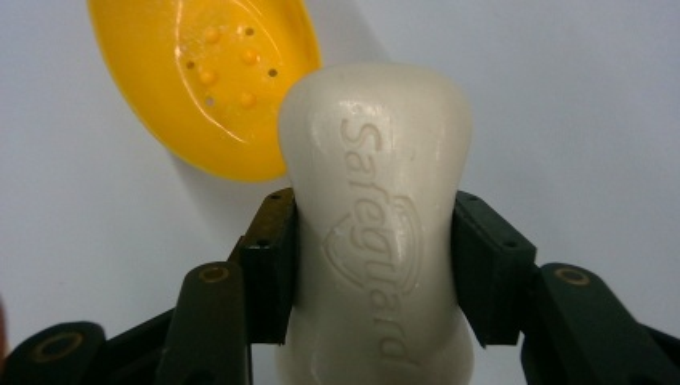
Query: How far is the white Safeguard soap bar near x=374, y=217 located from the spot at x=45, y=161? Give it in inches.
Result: 7.6 inches
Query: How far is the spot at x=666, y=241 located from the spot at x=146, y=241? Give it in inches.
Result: 10.3 inches
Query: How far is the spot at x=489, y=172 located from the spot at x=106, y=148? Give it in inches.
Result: 7.8 inches
